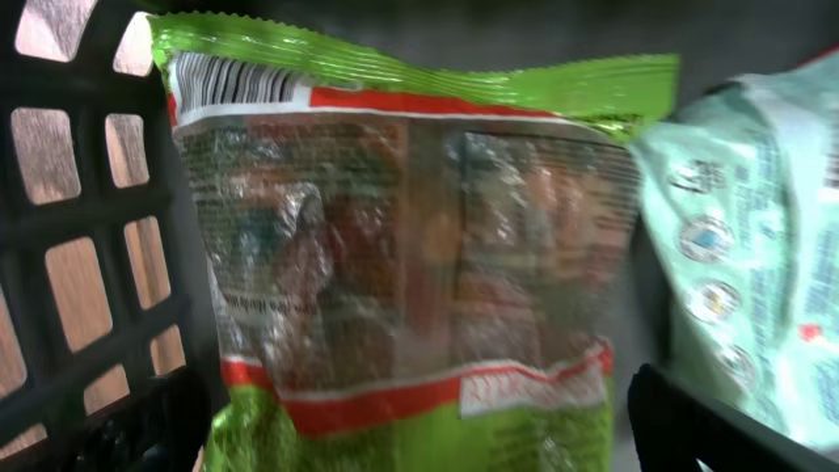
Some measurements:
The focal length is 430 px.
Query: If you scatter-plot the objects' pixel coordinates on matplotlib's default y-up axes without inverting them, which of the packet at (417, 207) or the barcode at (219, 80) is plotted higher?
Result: the packet
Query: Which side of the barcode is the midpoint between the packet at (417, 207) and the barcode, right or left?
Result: right
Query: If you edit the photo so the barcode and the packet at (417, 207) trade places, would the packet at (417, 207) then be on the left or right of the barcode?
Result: left
